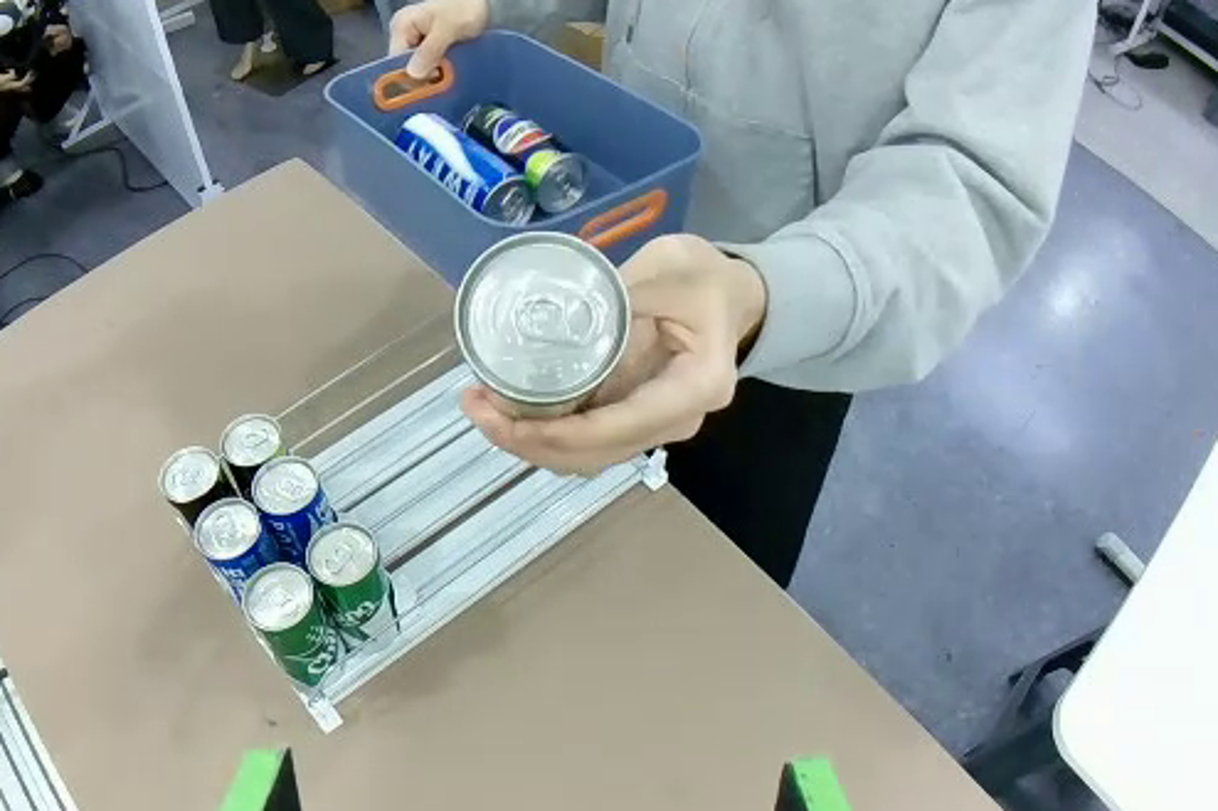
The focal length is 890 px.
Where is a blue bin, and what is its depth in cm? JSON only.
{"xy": [639, 139], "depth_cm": 66.7}
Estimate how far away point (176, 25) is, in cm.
289.3
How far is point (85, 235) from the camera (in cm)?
226.2
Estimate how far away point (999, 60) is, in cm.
46.7
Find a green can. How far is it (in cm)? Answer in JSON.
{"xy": [284, 612], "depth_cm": 59.8}
